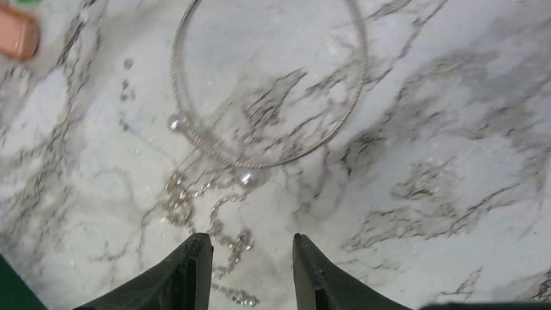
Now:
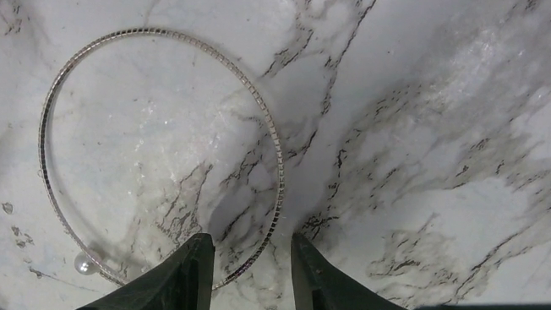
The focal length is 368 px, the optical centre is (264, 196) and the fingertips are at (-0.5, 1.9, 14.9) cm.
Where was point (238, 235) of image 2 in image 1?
[304, 134]
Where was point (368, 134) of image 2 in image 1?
[426, 81]
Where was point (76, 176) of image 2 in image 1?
[197, 53]
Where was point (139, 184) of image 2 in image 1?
[244, 73]
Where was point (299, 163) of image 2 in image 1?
[371, 89]
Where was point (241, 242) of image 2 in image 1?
[304, 141]
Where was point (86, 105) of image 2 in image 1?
[230, 1]
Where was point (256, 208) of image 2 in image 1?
[326, 116]
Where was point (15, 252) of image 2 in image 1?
[115, 103]
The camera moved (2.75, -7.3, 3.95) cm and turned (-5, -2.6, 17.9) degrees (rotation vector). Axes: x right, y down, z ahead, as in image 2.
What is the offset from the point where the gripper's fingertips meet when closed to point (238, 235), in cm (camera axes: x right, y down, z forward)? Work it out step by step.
Same point in image 1: (304, 134)
Lens distortion: small
With the camera's turn undone = (304, 134) rotated by (5, 2.6, -17.9) degrees = (295, 88)
Parallax in y = 88 - 235 = -147 px
Pixels from centre = 88 - 196 = -108 px
Depth = (focal length * move down - pixels from centre * move ahead) / parallax = (368 * (-7.3) - (-108) * 3.95) / (-147) = (-2686.4 - (-426.6)) / (-147) = -2259.8 / (-147) = 15.4 cm
Right of the camera = (x - centre x) * depth / focal length = (238 - 264) * 15.4 / 368 = -1.1 cm
Down from the camera = (y - centre y) * depth / focal length = (235 - 196) * 15.4 / 368 = 1.6 cm
Offset = (right, down, depth) - fingertips = (-1.1, 1.6, 15.4) - (-0.5, 1.9, 14.9) = (-0.6, -0.3, 0.5) cm
Would closing now pinch that exact spot? yes
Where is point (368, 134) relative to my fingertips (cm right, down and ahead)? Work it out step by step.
Same point in image 1: (426, 81)
Lens distortion: small
With the camera's turn undone = (426, 81) rotated by (5, 2.6, -17.9) degrees = (401, -8)
Parallax in y = -8 - 134 = -142 px
Pixels from centre = -8 - 196 = -204 px
Depth = (focal length * move down - pixels from centre * move ahead) / parallax = (368 * (-7.3) - (-204) * 3.95) / (-142) = (-2686.4 - (-805.8)) / (-142) = -1880.6 / (-142) = 13.2 cm
Right of the camera = (x - centre x) * depth / focal length = (368 - 264) * 13.2 / 368 = 3.7 cm
Down from the camera = (y - centre y) * depth / focal length = (134 - 196) * 13.2 / 368 = -2.2 cm
Offset = (right, down, depth) - fingertips = (3.7, -2.2, 13.2) - (-0.5, 1.9, 14.9) = (4.2, -4.1, -1.7) cm
Would closing now pinch that exact spot? no
